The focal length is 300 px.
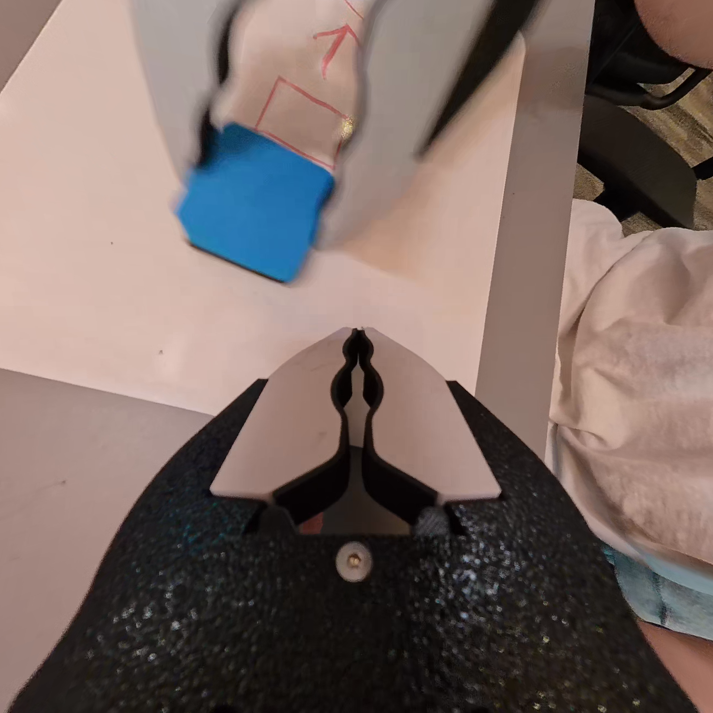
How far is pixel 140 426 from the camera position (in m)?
0.12

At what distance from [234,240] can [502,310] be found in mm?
153

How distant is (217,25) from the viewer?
0.08m

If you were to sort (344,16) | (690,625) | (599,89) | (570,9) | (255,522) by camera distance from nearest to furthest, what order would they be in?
(255,522) < (344,16) < (570,9) < (690,625) < (599,89)

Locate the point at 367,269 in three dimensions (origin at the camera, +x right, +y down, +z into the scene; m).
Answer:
(0.006, -0.045, 0.155)

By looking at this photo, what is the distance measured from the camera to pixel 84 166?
12.0cm

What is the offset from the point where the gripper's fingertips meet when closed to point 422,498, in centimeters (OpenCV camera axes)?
(1.5, 4.1, -7.9)

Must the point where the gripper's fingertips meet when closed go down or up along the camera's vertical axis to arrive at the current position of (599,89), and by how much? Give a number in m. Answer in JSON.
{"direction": "up", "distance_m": 0.770}

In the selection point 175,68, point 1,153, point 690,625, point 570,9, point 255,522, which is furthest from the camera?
point 690,625

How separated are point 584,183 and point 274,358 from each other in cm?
171.3

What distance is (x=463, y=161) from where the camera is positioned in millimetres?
188

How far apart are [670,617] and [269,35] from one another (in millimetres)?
652

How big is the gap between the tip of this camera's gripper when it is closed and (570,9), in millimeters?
357

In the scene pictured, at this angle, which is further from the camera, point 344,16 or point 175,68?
point 344,16

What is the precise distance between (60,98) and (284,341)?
5.14 inches

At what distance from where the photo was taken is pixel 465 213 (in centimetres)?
18.3

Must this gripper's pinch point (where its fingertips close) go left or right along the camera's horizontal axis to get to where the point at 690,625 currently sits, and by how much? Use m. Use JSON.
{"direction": "right", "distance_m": 0.378}

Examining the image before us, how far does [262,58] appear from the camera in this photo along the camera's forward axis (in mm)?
152

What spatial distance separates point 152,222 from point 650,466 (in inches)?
13.54

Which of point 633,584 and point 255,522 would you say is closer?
point 255,522

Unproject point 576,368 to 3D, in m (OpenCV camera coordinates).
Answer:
(0.195, 0.010, 0.265)

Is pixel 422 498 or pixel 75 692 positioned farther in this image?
pixel 422 498

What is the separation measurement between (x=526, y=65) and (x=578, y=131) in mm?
63

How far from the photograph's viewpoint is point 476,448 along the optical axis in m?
0.07

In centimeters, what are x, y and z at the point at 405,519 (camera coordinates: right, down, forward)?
(1.2, 4.0, 7.3)

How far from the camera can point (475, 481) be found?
0.07 metres

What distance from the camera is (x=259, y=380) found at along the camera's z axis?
0.09 m
